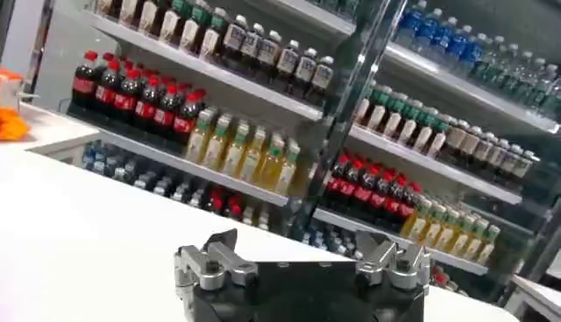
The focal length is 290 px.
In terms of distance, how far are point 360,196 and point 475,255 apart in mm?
631

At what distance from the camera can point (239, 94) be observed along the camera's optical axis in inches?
52.72

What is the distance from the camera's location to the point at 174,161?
1055mm

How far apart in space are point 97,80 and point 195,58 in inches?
13.75

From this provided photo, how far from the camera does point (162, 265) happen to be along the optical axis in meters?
0.385

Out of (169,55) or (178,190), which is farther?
(178,190)

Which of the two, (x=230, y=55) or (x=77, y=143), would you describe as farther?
(x=230, y=55)

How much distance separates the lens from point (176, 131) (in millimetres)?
1065

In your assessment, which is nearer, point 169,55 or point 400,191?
point 169,55

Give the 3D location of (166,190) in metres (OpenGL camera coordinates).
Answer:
(-0.456, -0.102, -1.152)

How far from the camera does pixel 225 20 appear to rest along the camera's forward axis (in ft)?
3.474

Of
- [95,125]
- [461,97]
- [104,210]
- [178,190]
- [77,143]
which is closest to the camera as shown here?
[104,210]

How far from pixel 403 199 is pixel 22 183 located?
1212mm

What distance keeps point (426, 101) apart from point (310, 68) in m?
0.655

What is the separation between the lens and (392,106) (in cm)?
118.0

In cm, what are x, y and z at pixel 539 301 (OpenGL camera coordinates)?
(95.8, -50.8, -107.0)

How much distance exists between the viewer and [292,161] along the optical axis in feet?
3.762

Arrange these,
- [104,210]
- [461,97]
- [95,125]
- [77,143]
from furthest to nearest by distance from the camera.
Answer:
[461,97]
[95,125]
[77,143]
[104,210]

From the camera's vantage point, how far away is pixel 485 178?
1279mm

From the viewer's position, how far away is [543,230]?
46.39 inches

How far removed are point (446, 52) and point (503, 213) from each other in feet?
2.603

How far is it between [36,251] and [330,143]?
0.847 meters

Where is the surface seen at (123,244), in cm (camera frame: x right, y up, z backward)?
(-21.6, -10.9, -39.2)
